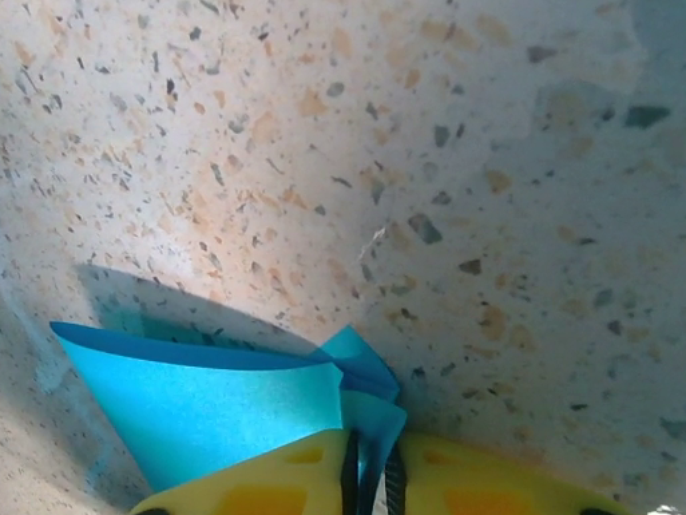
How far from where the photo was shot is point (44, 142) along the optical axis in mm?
106

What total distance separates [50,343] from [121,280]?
0.056 meters

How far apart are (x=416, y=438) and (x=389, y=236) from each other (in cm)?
3.4

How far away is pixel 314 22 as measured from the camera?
0.207ft

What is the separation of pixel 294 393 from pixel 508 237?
51 millimetres

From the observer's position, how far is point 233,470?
74 mm

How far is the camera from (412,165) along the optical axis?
0.213 ft

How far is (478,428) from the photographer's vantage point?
0.262 ft

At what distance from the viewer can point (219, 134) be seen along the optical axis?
0.262 feet

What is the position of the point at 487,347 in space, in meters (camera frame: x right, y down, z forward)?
(0.020, 0.012, 0.072)

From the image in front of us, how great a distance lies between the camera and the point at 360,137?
0.067 m

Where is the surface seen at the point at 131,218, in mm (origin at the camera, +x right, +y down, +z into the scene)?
(-41, -7, 102)

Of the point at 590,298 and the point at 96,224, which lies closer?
the point at 590,298

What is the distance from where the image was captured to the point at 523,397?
0.238 feet

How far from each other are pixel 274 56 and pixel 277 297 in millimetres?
40

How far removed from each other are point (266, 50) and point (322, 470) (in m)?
0.057

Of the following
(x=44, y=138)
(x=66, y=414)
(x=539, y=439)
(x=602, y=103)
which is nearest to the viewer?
(x=602, y=103)

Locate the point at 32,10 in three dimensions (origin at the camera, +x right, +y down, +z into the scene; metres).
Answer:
(-0.052, -0.042, 0.089)

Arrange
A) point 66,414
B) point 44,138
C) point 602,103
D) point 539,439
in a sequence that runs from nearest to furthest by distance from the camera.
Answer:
point 602,103
point 539,439
point 44,138
point 66,414

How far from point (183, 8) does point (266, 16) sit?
0.014m

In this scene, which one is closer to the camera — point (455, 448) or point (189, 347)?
point (455, 448)

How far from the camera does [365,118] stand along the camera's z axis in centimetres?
6.5

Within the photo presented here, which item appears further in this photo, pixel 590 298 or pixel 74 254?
pixel 74 254
